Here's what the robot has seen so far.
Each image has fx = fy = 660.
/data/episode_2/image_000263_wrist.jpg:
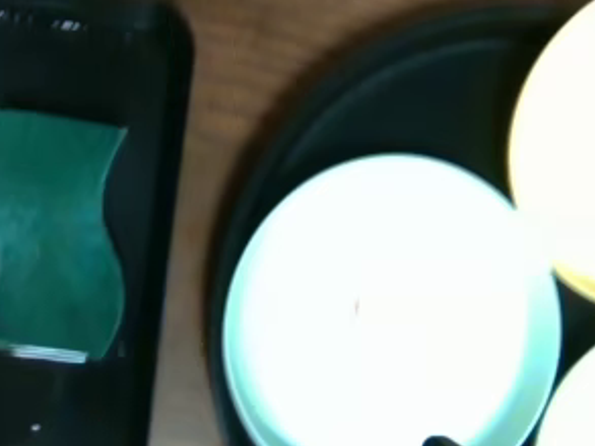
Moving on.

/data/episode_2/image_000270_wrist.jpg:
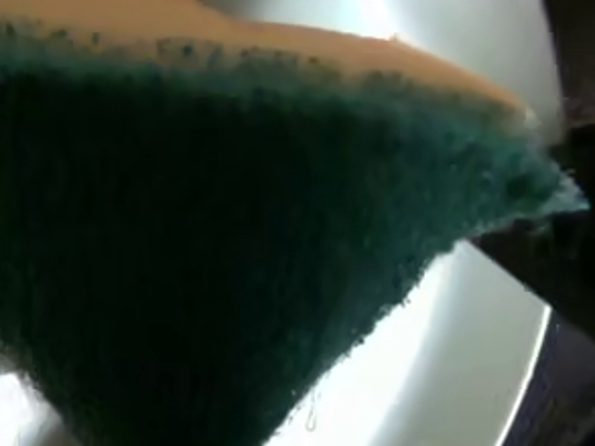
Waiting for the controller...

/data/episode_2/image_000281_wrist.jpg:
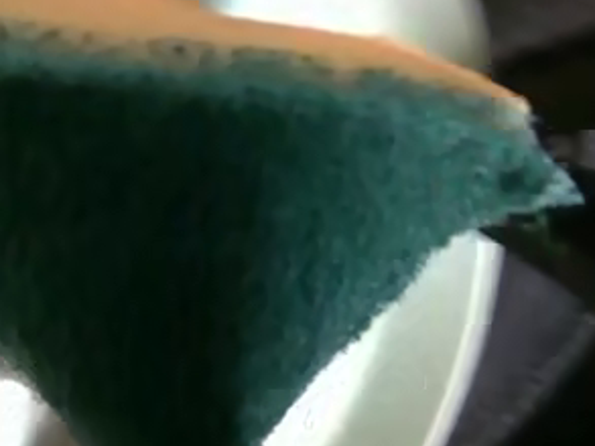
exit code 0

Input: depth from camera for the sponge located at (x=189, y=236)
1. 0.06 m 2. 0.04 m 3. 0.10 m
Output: 1
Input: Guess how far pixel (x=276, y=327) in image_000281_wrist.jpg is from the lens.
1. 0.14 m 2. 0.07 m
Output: 2
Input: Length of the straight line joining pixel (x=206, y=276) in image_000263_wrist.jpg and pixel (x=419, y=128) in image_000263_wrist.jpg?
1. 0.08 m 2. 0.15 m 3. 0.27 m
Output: 2
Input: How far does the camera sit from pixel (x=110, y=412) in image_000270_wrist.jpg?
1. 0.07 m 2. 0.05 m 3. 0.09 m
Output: 1
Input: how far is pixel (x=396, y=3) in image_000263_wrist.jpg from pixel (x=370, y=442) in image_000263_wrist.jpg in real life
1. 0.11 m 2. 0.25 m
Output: 2
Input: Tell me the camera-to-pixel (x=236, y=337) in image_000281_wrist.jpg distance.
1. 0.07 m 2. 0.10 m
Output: 1
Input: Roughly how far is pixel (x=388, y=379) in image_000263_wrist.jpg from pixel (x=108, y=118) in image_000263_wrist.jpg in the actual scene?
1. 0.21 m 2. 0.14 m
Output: 1
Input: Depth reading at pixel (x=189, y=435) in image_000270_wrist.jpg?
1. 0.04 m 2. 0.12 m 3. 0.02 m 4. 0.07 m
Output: 4
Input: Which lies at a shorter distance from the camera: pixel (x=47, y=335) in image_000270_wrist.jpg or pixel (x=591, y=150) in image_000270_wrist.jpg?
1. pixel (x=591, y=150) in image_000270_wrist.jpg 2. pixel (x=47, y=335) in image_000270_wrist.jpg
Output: 2
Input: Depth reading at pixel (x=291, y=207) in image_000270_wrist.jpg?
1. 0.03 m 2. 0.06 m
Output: 2
